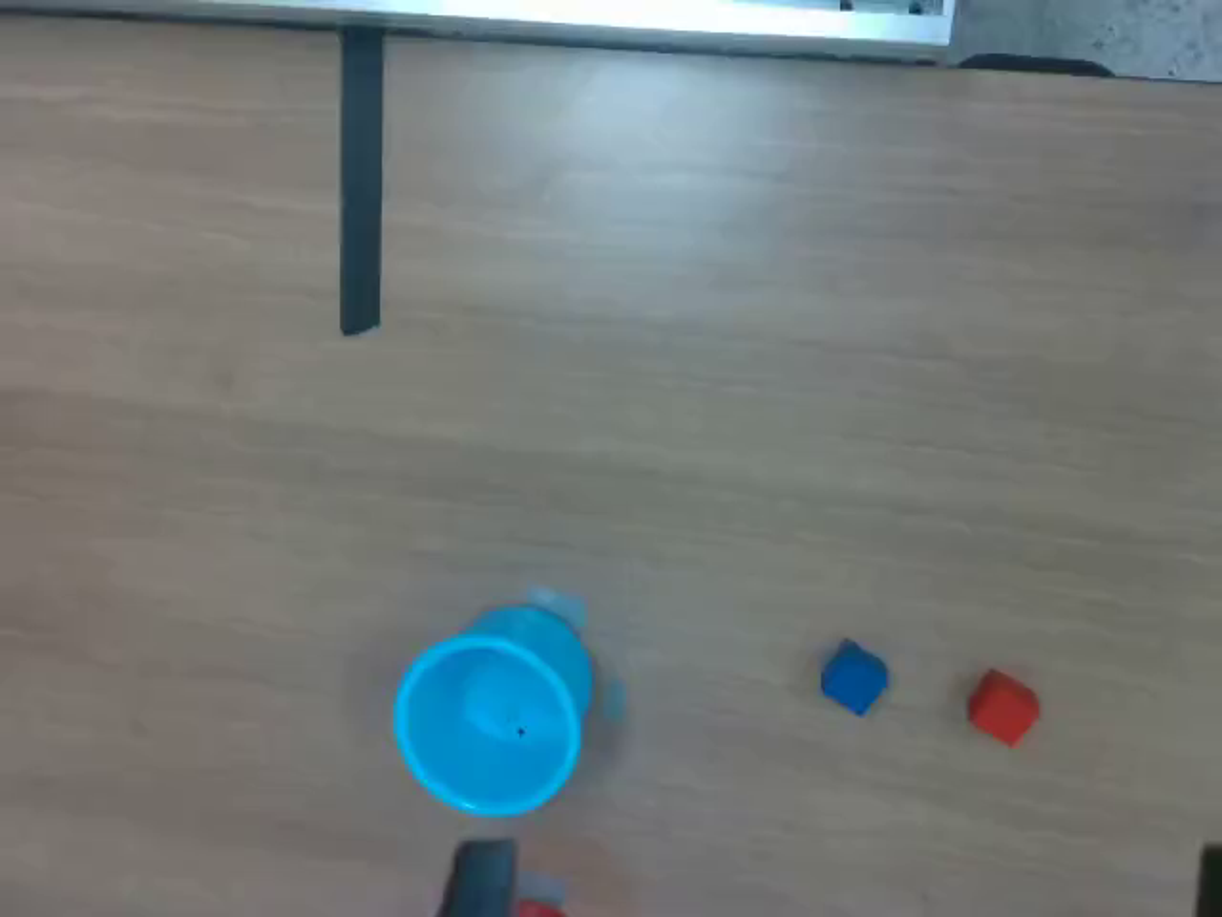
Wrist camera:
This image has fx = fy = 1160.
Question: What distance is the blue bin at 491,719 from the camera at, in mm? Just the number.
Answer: 677

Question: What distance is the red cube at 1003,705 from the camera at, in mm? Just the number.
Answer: 595

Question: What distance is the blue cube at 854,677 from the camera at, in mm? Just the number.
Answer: 607

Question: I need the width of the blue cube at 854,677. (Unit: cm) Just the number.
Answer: 3.2

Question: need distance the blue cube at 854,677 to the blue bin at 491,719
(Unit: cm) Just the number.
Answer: 21.1

